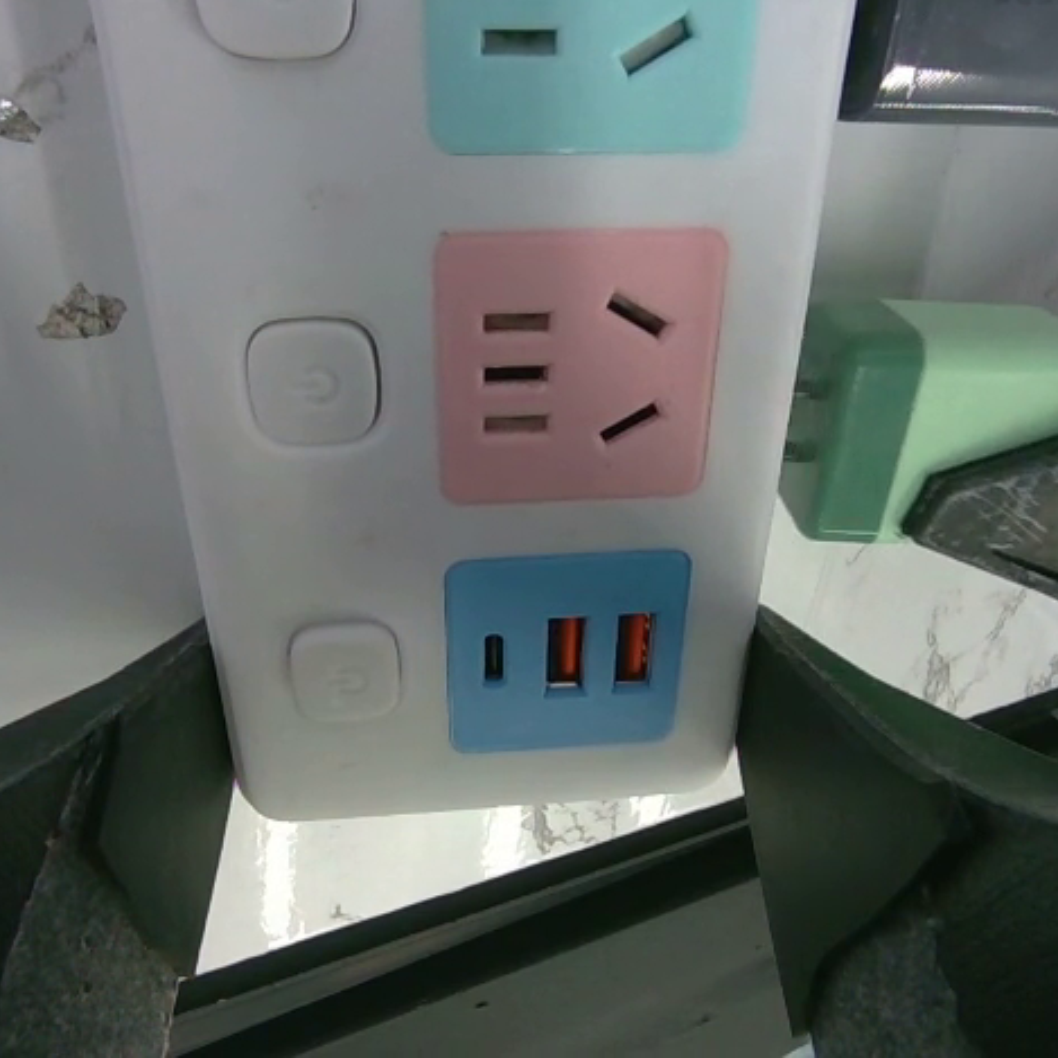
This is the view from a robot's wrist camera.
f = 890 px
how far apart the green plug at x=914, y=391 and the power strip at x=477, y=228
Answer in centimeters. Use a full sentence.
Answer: The real-world distance between the green plug at x=914, y=391 and the power strip at x=477, y=228 is approximately 9.0cm.
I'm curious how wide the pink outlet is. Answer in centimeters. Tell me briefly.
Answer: The true width of the pink outlet is 3.3cm.
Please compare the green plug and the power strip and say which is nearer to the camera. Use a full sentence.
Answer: Measured from the camera, the closer of the green plug and the power strip is the power strip.
